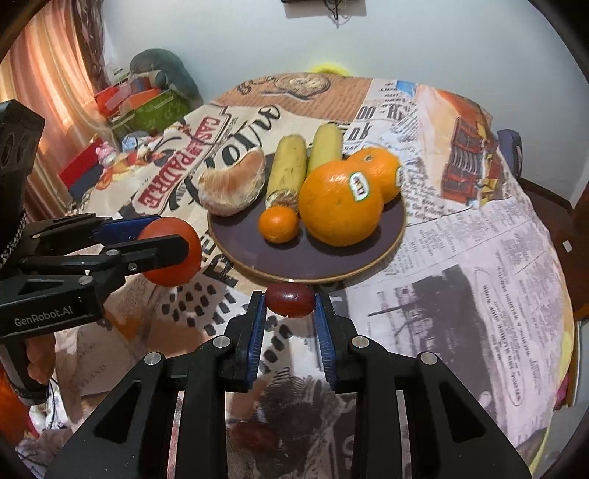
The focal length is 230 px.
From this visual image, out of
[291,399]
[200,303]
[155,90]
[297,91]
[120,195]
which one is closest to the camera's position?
[291,399]

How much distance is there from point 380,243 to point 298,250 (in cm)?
7.0

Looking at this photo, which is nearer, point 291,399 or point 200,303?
point 291,399

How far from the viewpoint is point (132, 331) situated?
16.2cm

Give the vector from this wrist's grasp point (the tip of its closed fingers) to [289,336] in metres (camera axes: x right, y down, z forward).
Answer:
(0.000, 0.029, 0.022)

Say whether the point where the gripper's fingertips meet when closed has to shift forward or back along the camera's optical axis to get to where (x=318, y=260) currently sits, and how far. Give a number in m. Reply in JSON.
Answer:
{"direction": "forward", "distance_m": 0.055}

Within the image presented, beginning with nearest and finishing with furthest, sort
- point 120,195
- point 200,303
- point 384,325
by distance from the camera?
1. point 384,325
2. point 200,303
3. point 120,195

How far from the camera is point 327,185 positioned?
158 millimetres

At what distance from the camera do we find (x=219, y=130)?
39.2 centimetres

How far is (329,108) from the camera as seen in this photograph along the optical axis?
1.252 feet

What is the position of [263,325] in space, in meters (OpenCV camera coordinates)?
(-0.012, 0.038, 0.102)

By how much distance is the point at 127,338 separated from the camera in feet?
0.511

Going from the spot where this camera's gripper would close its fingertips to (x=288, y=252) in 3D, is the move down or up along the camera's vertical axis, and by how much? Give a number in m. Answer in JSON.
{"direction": "up", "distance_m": 0.029}

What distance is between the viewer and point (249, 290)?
180 millimetres

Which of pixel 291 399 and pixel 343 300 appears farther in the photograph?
pixel 343 300

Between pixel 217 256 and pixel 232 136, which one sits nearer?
pixel 217 256

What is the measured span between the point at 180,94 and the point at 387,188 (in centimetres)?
160.3

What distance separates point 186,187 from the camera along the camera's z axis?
284 mm

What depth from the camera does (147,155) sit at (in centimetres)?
32.3

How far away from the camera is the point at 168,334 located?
0.161 meters

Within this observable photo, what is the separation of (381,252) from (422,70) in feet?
4.102

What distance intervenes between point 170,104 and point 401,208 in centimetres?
161.0

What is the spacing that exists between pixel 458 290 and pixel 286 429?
16.9 cm

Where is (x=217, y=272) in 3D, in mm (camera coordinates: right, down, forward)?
(-64, 26, 199)

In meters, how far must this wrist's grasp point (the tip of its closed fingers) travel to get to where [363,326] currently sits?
0.063

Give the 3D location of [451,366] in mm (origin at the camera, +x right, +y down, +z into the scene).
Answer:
(119, 90, 116)

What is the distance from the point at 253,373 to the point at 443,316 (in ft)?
0.493
